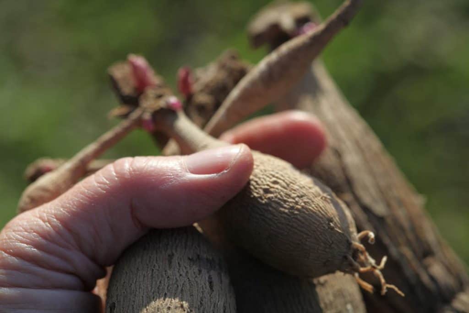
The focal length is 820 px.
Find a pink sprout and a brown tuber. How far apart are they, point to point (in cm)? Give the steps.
Pink sprout: pixel (141, 72), depth ≈ 27.1 cm
Brown tuber: pixel (277, 208), depth ≈ 22.1 cm
Offset in the image plane ≈ 5.9 cm
Depth offset = 27.1 − 22.1 = 5.0 cm
Total distance = √(offset in the image plane² + depth offset²) = √(5.9² + 5.0²) = 7.7 cm
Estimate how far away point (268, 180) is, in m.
0.23
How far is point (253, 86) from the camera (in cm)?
25.3
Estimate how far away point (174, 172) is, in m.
0.23
